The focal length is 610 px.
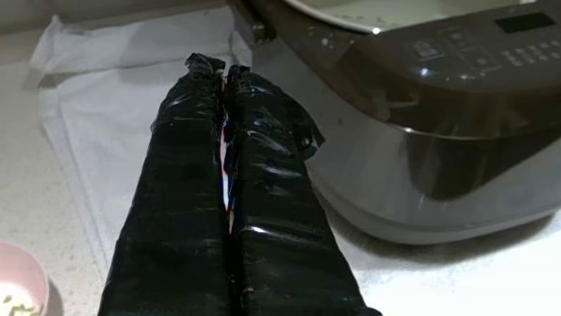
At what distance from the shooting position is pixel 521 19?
467mm

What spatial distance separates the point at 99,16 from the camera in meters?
0.784

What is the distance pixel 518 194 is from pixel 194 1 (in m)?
0.496

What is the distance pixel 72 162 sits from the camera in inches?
24.25

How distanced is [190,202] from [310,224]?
0.059 feet

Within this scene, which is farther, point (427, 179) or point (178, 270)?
point (427, 179)

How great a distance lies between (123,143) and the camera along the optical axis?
0.640m

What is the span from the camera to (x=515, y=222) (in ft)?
1.723

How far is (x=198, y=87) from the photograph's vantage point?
12.6cm

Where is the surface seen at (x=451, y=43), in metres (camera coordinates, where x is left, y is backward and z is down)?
(-0.111, -0.440, -0.077)

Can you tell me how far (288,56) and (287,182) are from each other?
0.428 meters

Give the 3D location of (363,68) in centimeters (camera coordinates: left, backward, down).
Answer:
(-5.4, -44.0, -6.2)

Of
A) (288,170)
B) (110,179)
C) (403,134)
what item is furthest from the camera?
(110,179)

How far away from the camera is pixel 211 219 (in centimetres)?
9.1

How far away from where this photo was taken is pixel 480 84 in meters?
0.418

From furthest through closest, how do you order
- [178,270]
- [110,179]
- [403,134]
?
[110,179] > [403,134] > [178,270]

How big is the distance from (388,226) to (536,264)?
0.484ft

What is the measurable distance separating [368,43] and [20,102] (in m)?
0.447

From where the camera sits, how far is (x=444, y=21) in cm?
45.6

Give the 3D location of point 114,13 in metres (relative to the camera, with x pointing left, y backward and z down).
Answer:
(0.220, -0.790, -0.192)

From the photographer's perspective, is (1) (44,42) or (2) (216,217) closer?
(2) (216,217)

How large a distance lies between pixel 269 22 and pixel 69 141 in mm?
260
